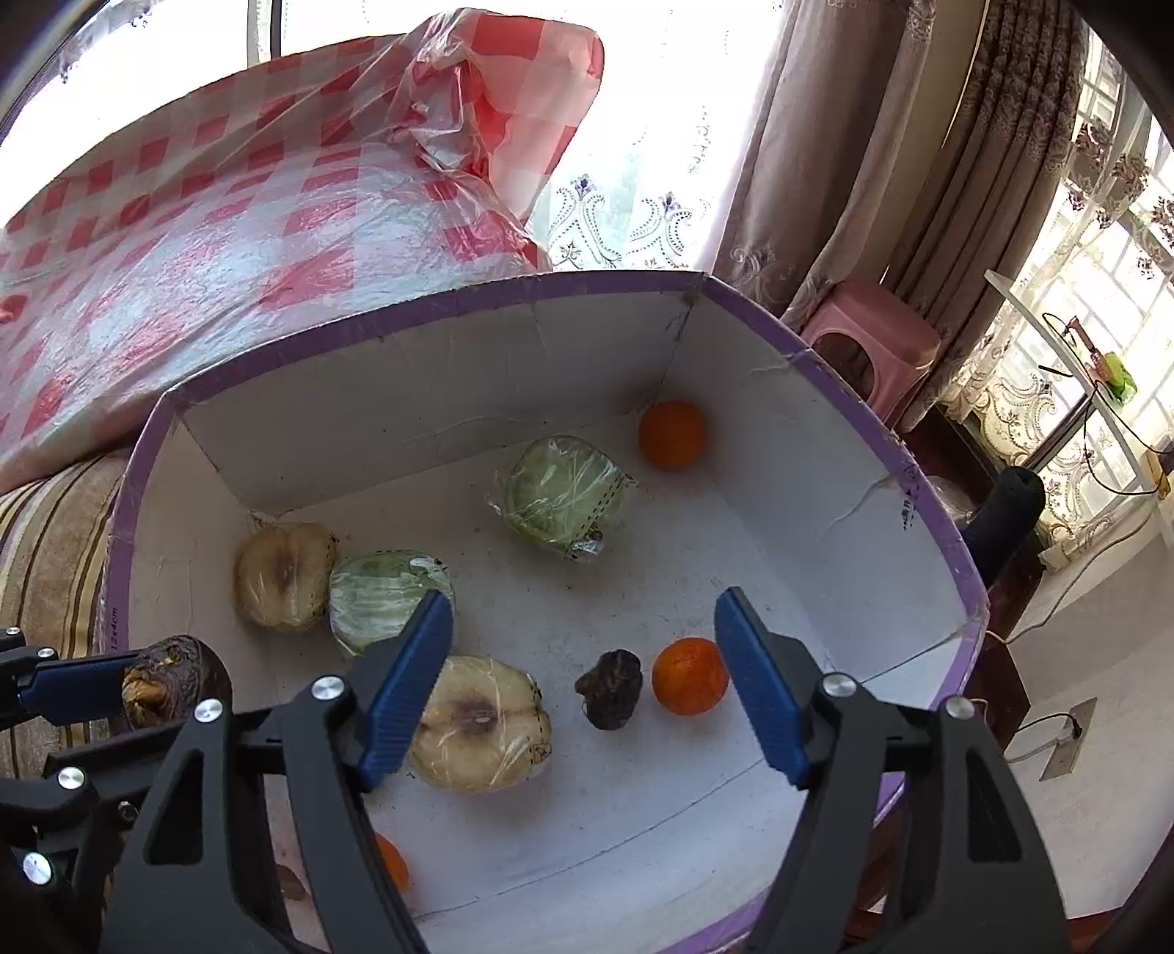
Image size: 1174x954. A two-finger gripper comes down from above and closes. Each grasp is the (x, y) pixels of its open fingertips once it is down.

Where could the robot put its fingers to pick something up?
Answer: [[481, 497], [638, 525]]

